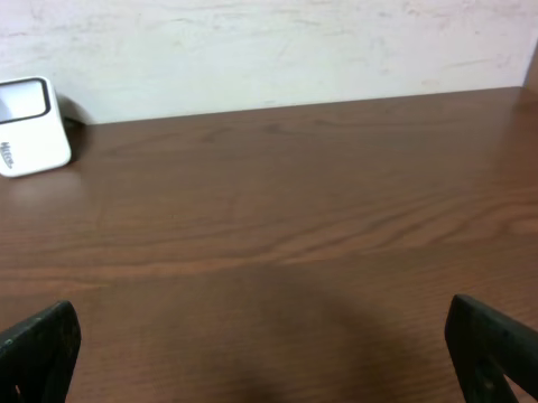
Where's the scanner relative to the claw, left or right?
left
How far into the scene is the scanner, counting from the camera?
around 0.423 m
